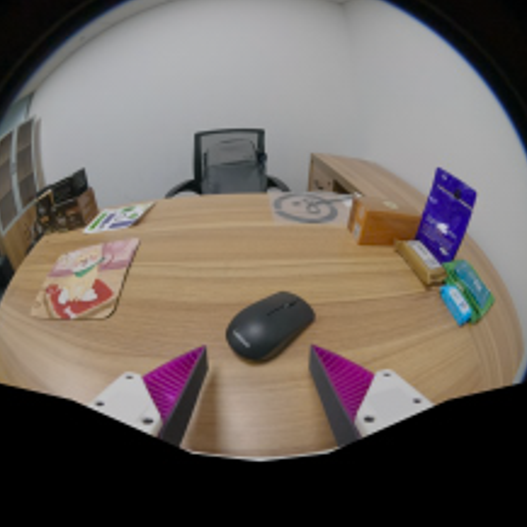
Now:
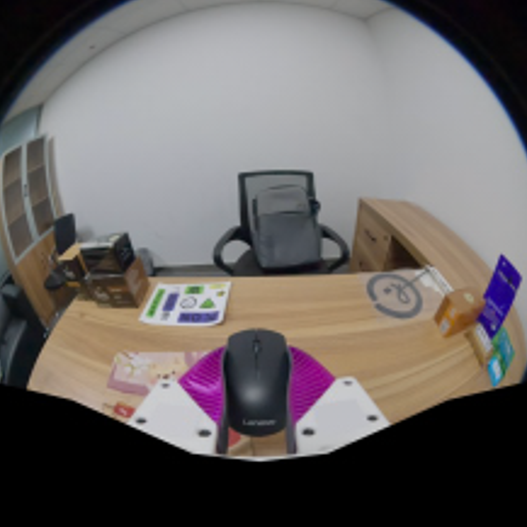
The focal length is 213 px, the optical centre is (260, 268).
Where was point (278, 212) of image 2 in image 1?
[225, 163]
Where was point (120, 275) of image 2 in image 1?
[74, 199]
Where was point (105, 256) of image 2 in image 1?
[66, 185]
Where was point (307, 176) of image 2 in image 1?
[258, 132]
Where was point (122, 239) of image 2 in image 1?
[79, 172]
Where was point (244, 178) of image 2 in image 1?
[199, 137]
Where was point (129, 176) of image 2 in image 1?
[104, 144]
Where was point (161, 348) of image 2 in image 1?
[90, 245]
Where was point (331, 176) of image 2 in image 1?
[289, 137]
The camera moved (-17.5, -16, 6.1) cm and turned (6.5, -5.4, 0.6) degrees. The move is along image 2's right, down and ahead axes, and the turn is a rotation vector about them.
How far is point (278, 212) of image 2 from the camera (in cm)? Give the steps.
Match in image 1: (225, 163)
Lens distortion: too large to triangulate
Depth ≈ 102.3 cm
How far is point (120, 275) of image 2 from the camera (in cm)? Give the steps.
Match in image 1: (74, 199)
Lens distortion: too large to triangulate
Depth ≈ 39.8 cm
